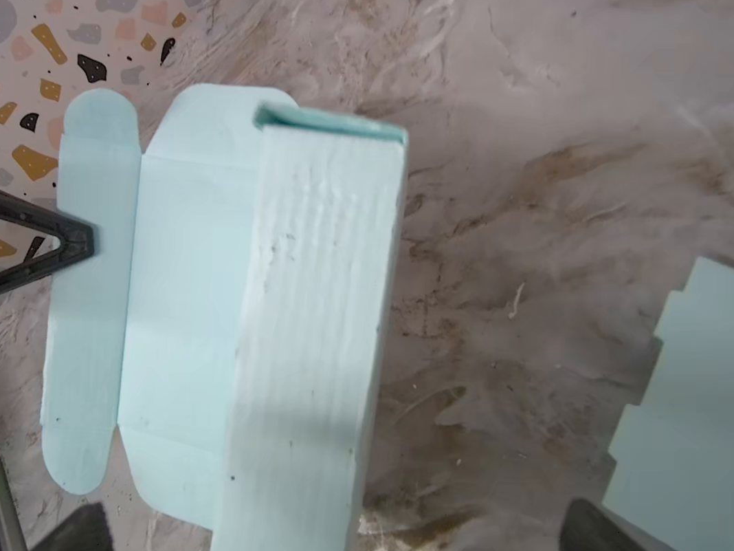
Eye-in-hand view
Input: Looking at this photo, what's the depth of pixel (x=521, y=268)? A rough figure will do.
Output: 9 in
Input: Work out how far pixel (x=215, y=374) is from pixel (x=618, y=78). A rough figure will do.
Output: 10 in
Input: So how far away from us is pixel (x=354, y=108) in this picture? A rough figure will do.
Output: 14 in
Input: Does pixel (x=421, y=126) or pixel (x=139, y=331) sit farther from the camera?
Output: pixel (x=421, y=126)
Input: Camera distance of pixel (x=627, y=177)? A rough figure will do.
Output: 9 in
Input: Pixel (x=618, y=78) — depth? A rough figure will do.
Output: 10 in
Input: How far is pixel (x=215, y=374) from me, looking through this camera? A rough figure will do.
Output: 9 in
